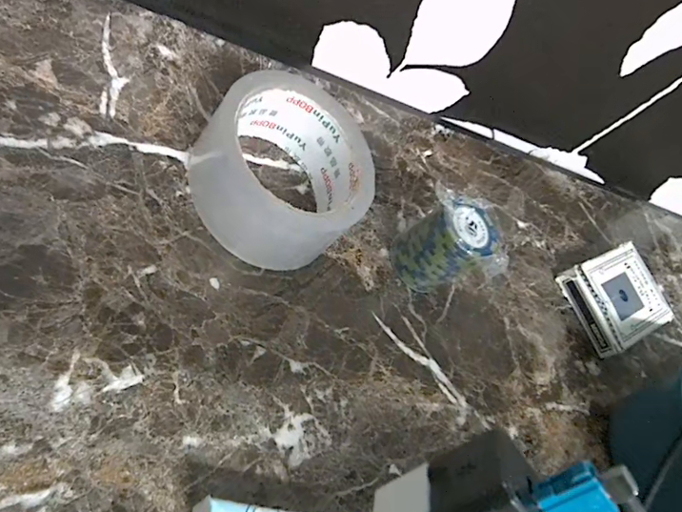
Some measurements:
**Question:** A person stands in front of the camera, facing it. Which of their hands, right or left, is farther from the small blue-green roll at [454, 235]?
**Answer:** Right

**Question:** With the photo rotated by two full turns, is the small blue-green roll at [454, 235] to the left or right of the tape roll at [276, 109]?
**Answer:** Right

